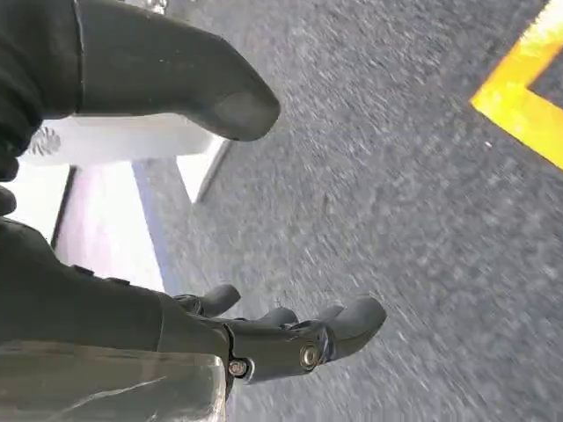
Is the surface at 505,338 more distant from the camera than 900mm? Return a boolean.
false
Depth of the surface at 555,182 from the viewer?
529mm
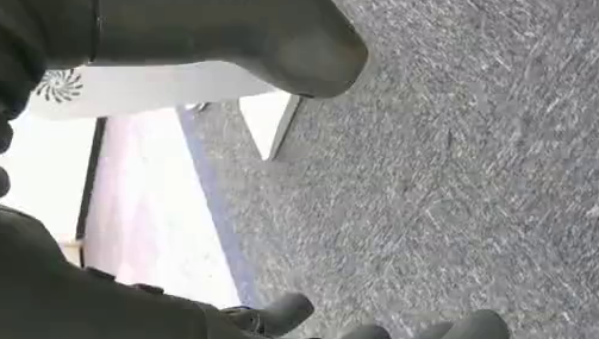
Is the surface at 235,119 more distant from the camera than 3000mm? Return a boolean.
false
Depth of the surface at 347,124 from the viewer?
1094mm
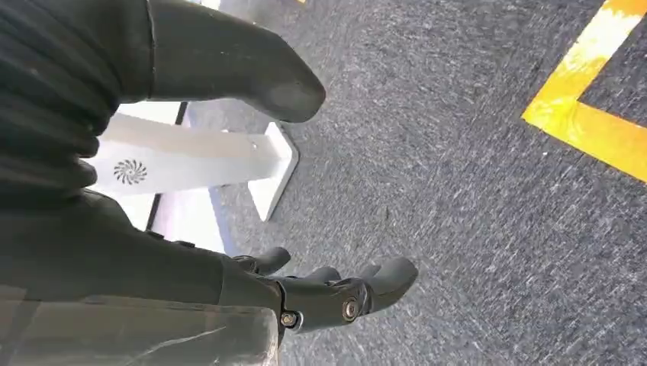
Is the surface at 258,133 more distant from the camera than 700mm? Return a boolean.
true
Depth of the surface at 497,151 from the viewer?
614mm
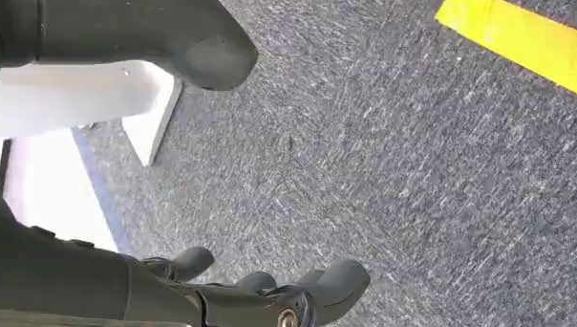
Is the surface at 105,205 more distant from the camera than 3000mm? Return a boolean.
false
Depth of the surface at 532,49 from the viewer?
568mm
